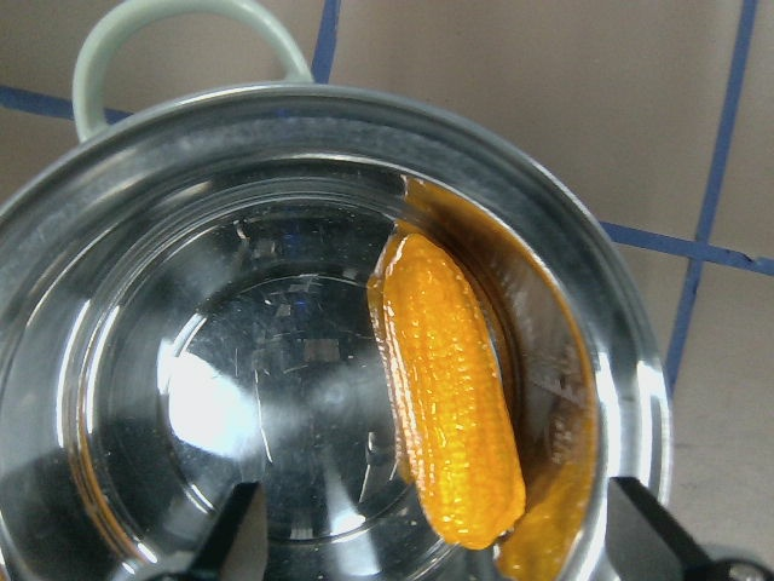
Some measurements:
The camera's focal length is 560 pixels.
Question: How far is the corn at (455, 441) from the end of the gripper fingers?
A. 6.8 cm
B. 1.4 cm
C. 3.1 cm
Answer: A.

